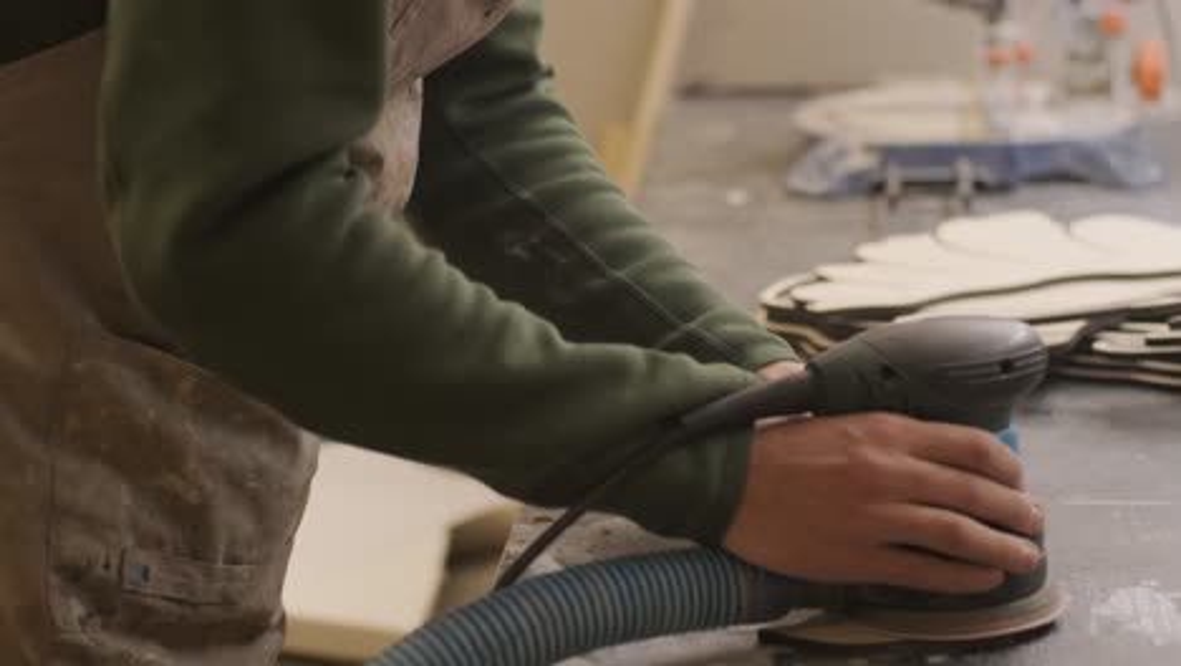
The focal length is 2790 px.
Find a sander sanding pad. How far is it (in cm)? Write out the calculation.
Pixel: (927, 624)
Edges: (768, 636), (1063, 611)
Size in the image = √((1063 - 768)² + (636 - 611)²) = 296 px
True size ≈ 14.7 cm
Distance from the camera = focal length · true size / size in the image = 2790 · 14.7 / 296 = 138.6 cm
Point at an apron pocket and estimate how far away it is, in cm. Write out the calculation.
Pixel: (170, 505)
Edges: (137, 344), (198, 652)
Size in the image = √((198 - 137)² + (652 - 344)²) = 314 px
True size ≈ 16.6 cm
Distance from the camera = focal length · true size / size in the image = 2790 · 16.6 / 314 = 147.5 cm
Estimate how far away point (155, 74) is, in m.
1.215
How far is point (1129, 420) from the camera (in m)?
1.695
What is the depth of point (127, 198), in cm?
124.2
